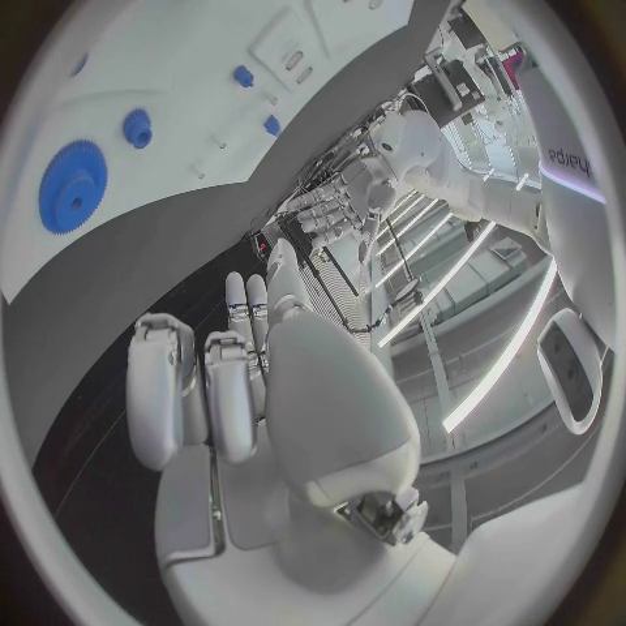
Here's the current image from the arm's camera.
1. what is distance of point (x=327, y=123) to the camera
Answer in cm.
about 33.4 cm
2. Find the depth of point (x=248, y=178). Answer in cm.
about 30.1 cm
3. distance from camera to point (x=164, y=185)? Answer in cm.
about 14.0 cm
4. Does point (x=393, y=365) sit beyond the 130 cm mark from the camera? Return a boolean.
true
